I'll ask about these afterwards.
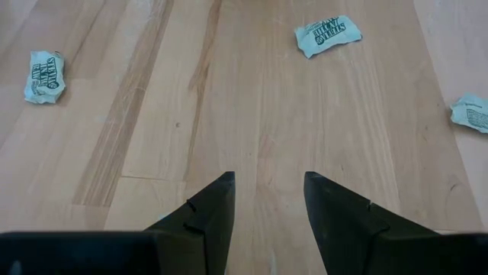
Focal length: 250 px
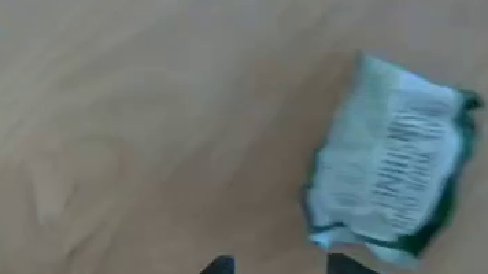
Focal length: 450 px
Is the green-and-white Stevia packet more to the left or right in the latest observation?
Right.
